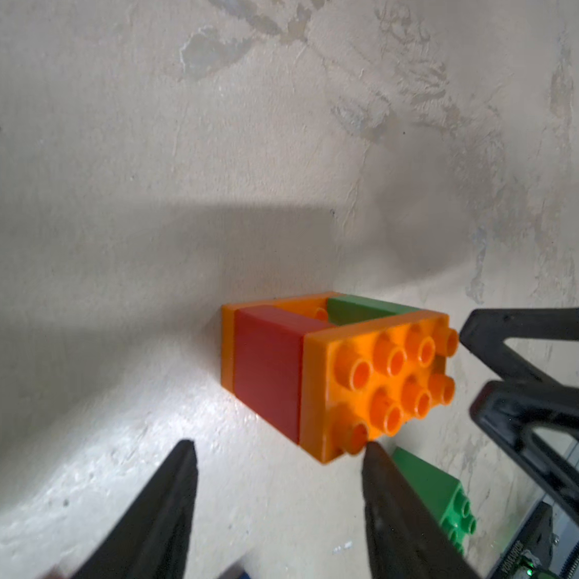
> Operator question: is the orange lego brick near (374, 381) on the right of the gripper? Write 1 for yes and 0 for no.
1
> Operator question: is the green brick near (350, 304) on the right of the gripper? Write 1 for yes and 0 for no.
1
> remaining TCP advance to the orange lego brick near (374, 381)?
1.5 centimeters in the pointing direction.
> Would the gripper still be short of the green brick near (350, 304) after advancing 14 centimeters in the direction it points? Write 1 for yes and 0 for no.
0
